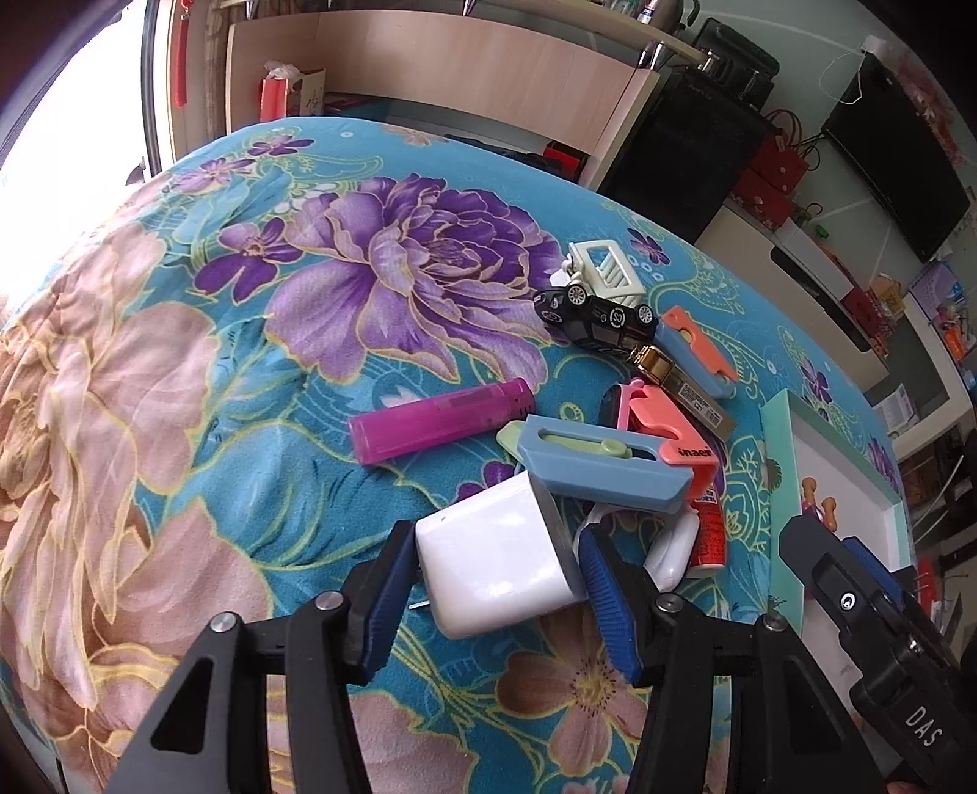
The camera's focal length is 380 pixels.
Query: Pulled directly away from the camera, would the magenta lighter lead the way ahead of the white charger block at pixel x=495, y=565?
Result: yes
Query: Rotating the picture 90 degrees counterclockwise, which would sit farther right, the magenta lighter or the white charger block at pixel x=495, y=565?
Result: the white charger block
